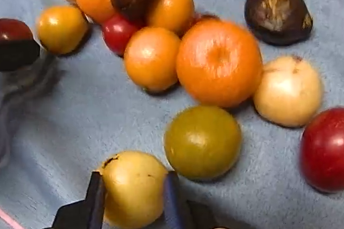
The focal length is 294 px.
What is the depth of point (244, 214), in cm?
14.0
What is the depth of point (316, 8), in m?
0.172
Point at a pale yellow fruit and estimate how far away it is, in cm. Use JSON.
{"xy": [133, 188], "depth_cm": 12.8}
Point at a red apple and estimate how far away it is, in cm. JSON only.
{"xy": [335, 148], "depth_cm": 10.8}
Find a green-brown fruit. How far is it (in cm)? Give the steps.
Position in the image: (201, 140)
Edges: (163, 138), (241, 148)
Span in pixels = sqrt((241 - 163)**2 + (148 - 138)**2) = 79 px
Real span ~ 3.9 cm
Depth = focal length * real span / span in pixels = 294 * 3.9 / 79 = 14.5 cm
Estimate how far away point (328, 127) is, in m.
0.114
